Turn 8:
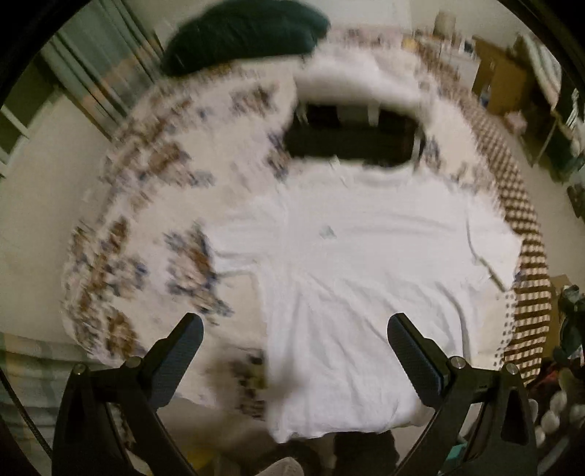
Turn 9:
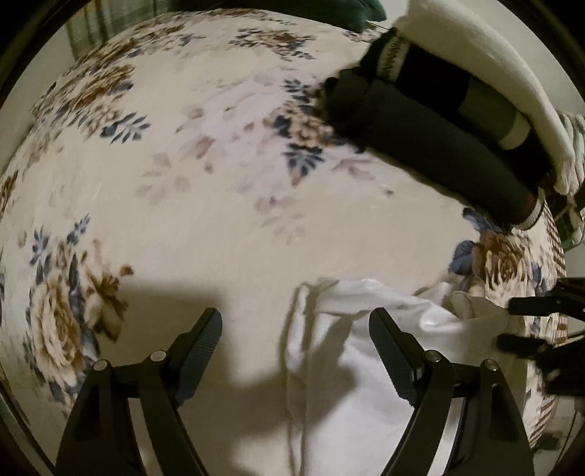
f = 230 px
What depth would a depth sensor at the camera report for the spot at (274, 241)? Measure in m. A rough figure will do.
0.18 meters
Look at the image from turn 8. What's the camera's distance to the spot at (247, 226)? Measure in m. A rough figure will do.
0.53 meters
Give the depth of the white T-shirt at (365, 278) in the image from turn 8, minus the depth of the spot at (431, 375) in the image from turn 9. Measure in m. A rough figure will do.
0.39 meters
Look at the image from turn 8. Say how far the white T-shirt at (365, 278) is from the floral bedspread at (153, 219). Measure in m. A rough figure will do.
0.63 meters
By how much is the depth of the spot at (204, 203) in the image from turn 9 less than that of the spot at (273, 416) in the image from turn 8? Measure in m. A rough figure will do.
0.23 meters
